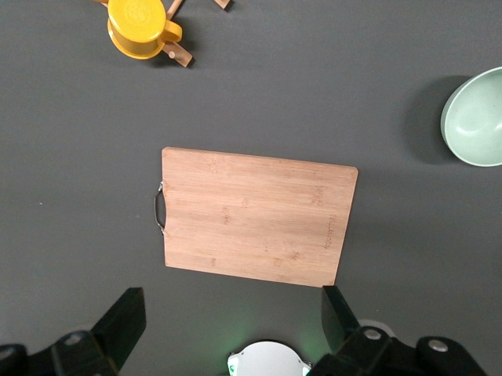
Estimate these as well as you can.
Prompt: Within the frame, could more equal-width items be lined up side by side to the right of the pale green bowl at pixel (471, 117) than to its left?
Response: No

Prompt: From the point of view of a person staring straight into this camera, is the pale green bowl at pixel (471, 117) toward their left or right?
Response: Left

